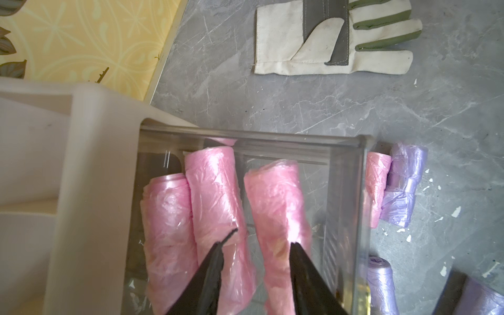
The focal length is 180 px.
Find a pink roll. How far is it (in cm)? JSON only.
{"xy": [210, 172], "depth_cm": 12.6}
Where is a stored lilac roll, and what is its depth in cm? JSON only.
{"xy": [408, 155], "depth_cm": 23.6}
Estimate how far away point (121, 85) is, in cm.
36.2
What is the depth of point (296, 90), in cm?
30.8
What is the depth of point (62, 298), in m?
0.074
